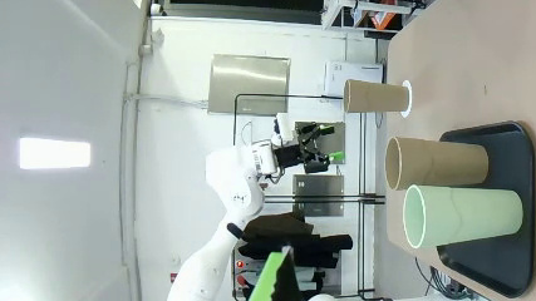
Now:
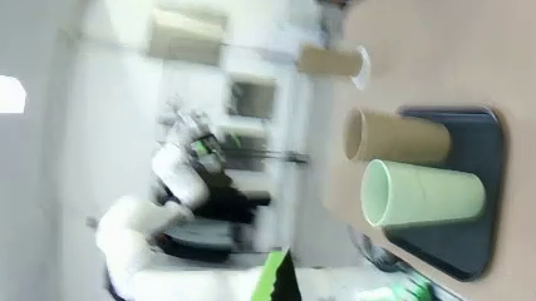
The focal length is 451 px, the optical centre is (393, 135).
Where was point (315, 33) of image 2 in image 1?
[372, 70]
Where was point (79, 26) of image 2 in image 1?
[141, 86]
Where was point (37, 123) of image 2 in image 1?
[110, 183]
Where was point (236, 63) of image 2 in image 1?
[297, 108]
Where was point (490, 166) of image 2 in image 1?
[524, 180]
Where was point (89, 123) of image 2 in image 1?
[162, 180]
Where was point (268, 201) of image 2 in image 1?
[350, 244]
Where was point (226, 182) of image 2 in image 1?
[307, 229]
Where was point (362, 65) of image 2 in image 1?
[407, 96]
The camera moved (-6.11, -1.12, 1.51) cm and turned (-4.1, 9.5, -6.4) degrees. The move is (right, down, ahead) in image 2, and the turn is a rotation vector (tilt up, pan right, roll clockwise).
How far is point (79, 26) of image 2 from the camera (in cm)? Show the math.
Match in image 1: (141, 86)
Lens distortion: too large to triangulate
Depth by eye ≈ 360.8 cm
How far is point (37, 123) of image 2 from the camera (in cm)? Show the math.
Match in image 1: (110, 183)
Lens distortion: too large to triangulate
Depth by eye ≈ 303.8 cm
